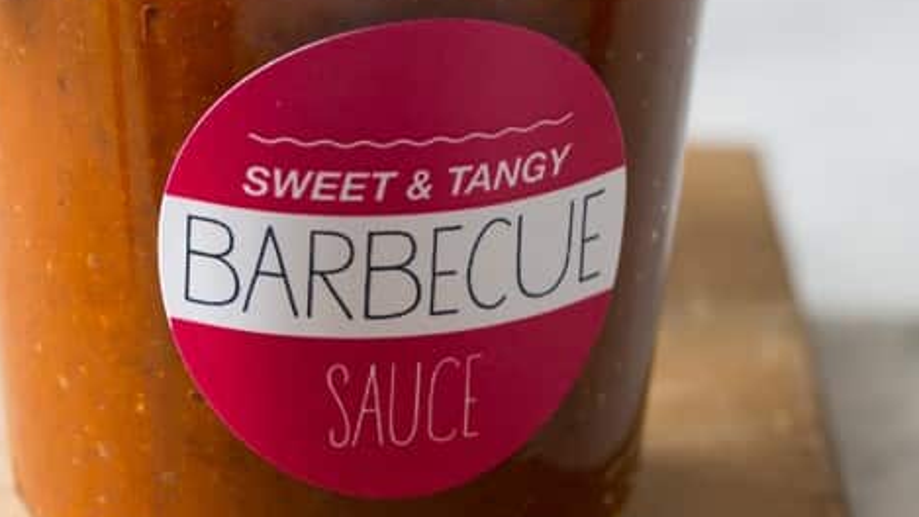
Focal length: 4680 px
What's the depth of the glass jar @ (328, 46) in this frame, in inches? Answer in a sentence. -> The depth of the glass jar @ (328, 46) is 17.7 in.
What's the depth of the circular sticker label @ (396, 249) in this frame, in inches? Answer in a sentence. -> The depth of the circular sticker label @ (396, 249) is 18.0 in.
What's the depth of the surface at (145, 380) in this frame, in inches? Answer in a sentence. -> The depth of the surface at (145, 380) is 18.7 in.
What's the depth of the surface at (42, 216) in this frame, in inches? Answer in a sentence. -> The depth of the surface at (42, 216) is 18.8 in.
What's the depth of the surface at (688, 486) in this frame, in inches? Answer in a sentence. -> The depth of the surface at (688, 486) is 20.5 in.
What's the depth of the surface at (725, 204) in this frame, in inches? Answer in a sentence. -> The depth of the surface at (725, 204) is 23.9 in.
